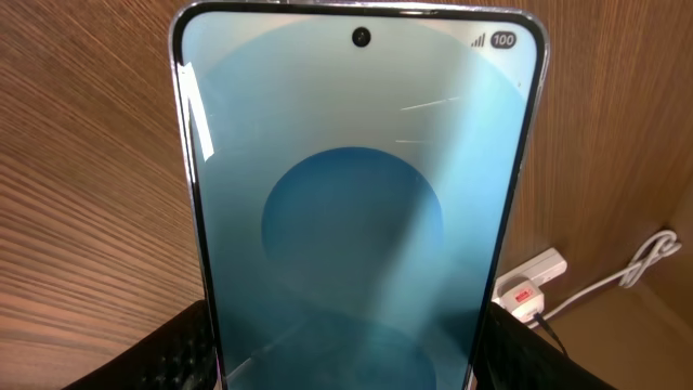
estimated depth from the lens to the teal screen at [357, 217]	77 mm
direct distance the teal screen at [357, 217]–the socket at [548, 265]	493 mm
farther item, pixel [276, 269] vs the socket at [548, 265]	The socket at [548, 265]
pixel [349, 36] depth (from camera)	65 mm
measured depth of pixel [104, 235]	218 mm
